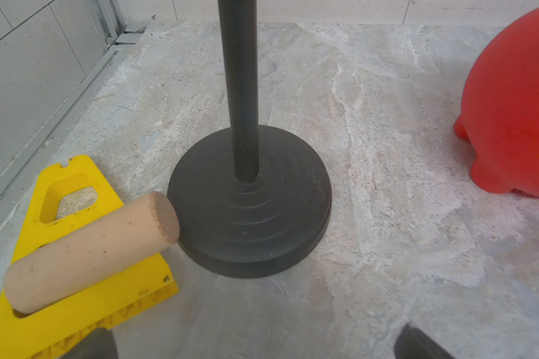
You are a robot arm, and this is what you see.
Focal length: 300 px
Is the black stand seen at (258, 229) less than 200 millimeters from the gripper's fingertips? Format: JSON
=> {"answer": true}
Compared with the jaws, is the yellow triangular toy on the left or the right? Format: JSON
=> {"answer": "left"}
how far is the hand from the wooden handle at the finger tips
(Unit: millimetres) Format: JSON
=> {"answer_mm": 99}
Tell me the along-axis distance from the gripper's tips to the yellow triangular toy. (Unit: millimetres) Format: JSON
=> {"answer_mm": 42}
